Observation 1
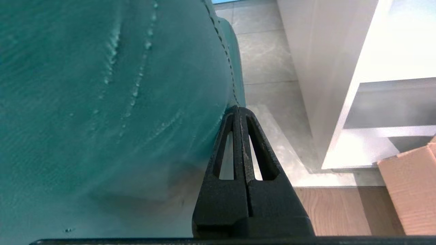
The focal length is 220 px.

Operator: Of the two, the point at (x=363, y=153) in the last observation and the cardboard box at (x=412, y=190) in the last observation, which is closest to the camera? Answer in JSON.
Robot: {"result": "cardboard box at (x=412, y=190) in the last observation"}
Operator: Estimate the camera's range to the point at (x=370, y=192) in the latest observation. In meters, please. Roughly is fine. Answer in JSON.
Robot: {"result_m": 0.73}
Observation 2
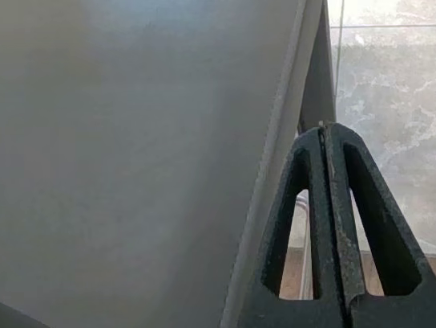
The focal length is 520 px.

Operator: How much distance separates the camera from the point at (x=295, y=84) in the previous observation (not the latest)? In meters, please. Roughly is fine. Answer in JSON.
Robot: {"result_m": 1.13}
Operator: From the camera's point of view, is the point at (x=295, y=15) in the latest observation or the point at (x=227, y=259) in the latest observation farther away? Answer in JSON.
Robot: {"result": "point at (x=295, y=15) in the latest observation"}
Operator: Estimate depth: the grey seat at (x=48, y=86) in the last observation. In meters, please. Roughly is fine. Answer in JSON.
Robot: {"result_m": 0.28}
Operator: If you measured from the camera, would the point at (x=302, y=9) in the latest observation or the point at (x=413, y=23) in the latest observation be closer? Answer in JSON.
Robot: {"result": "point at (x=302, y=9) in the latest observation"}
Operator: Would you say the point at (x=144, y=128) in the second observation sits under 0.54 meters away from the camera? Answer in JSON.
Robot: {"result": true}
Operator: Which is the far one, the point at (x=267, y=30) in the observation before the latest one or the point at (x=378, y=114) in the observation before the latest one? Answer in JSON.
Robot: {"result": "point at (x=267, y=30) in the observation before the latest one"}
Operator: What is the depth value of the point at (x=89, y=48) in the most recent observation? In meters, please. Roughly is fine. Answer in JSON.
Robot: {"result_m": 0.30}
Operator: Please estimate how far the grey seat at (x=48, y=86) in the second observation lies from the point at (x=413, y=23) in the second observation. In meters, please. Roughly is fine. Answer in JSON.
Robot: {"result_m": 1.10}
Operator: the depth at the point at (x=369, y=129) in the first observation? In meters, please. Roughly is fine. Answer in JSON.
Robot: {"result_m": 0.75}
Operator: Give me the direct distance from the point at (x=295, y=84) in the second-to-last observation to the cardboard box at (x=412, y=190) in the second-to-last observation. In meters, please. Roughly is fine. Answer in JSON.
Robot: {"result_m": 0.70}
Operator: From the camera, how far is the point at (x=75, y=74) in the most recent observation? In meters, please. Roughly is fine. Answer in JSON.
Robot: {"result_m": 0.28}
